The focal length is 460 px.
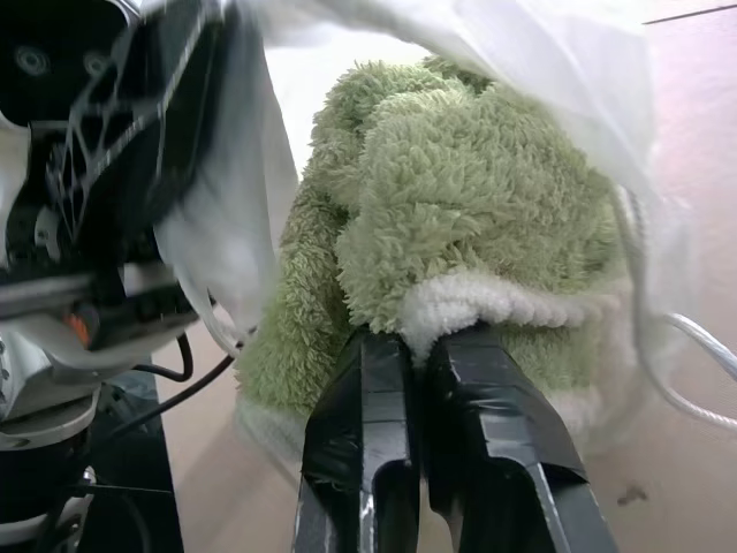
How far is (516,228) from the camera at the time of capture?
81 millimetres

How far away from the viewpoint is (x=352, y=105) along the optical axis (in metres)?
0.091

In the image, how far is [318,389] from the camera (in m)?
0.085

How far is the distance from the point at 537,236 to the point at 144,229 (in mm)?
85

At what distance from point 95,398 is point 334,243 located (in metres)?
0.216

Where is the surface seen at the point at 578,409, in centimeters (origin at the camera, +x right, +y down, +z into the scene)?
(4.3, 2.6, 8.9)

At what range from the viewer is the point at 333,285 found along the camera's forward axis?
8.8cm

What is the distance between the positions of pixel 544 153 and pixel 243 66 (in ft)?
0.195

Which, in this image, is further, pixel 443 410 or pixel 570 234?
pixel 570 234

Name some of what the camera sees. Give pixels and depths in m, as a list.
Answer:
- green towel (461, 220): 0.075 m

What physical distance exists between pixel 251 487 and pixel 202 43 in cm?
24.9

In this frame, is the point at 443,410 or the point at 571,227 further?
the point at 571,227

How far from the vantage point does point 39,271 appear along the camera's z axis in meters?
0.106

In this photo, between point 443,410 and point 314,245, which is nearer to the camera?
point 443,410

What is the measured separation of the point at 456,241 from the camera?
0.077 metres

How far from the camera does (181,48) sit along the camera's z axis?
0.273 ft

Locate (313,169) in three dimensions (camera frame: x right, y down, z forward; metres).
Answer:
(-0.010, -0.022, 0.093)

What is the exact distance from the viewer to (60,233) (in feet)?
0.360
